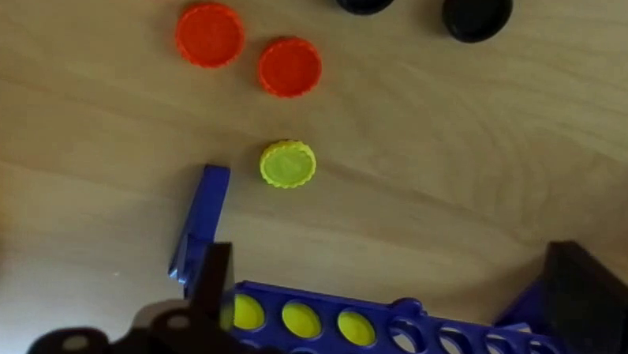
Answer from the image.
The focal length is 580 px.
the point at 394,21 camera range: 28.5 centimeters
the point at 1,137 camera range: 30.0 centimeters
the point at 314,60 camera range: 28.9 centimeters
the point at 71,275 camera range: 37.9 centimeters
